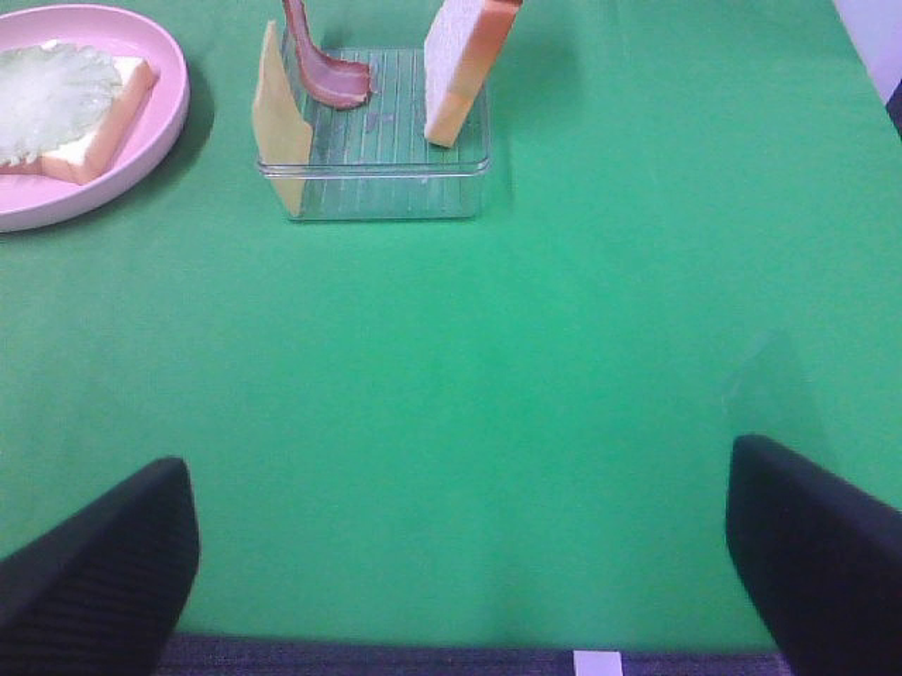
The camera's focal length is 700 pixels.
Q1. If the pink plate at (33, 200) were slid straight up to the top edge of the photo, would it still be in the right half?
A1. no

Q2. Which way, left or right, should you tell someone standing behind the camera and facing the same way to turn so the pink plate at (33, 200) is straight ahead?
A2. left

